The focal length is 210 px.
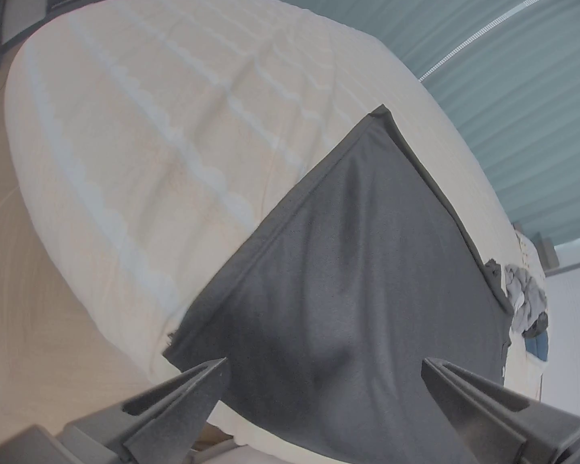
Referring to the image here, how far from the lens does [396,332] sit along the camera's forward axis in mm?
165

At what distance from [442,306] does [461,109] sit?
1.548m

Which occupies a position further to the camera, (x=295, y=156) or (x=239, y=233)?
(x=295, y=156)

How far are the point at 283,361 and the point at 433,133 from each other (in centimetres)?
68.3

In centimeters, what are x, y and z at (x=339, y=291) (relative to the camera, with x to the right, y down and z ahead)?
(3.9, 4.7, 15.7)

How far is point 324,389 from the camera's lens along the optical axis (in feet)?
0.401

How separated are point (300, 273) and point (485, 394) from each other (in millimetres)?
127

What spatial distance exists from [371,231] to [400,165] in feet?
0.512

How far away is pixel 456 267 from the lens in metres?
0.265

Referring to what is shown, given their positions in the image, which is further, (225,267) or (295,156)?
(295,156)

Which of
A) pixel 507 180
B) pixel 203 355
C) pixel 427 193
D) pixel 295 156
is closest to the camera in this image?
pixel 203 355

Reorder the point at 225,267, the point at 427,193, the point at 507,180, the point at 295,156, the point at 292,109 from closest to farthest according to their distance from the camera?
the point at 225,267, the point at 295,156, the point at 292,109, the point at 427,193, the point at 507,180

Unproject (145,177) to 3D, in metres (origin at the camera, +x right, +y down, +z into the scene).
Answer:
(-0.100, -0.039, 0.131)

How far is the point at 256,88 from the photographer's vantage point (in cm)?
21.3

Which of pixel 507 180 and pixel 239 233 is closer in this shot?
pixel 239 233

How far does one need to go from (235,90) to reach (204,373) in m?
0.238

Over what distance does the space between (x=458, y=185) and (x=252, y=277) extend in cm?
56.5

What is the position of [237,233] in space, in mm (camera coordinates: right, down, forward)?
(-37, 0, 145)

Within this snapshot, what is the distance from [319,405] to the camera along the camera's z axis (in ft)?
0.383

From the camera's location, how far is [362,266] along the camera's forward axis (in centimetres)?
17.7

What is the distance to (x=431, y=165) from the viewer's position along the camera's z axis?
14.61 inches

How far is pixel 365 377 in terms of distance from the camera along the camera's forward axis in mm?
136

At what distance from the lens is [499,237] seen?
539 millimetres
